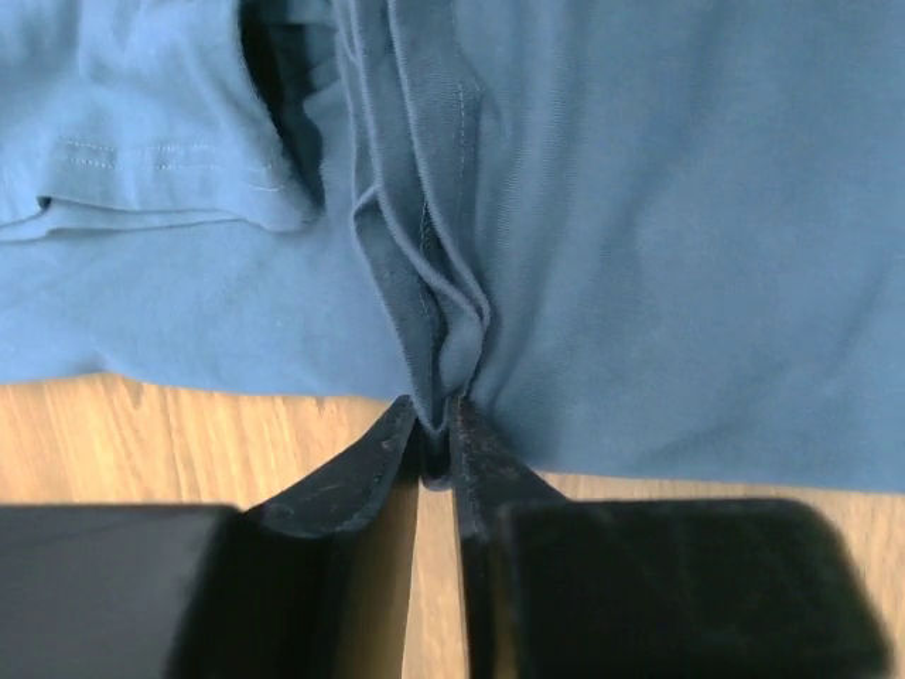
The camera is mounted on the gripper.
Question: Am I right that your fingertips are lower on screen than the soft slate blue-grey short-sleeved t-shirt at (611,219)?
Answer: yes

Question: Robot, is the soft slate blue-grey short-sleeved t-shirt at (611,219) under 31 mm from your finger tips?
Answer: no

